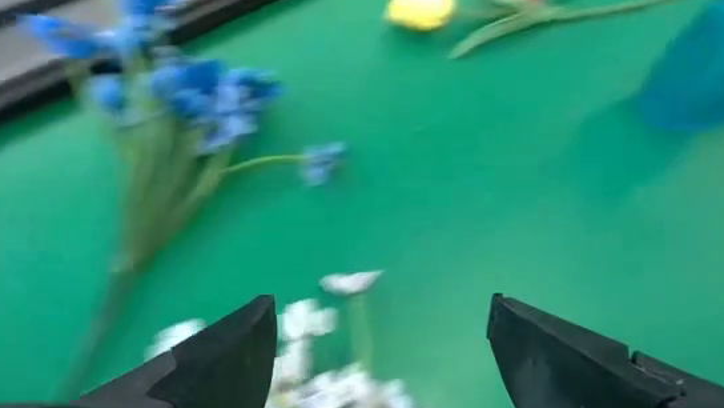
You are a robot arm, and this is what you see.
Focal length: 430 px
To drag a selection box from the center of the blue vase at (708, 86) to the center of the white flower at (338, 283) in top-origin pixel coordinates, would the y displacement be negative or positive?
Positive
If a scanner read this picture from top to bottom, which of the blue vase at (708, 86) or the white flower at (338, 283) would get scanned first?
The blue vase
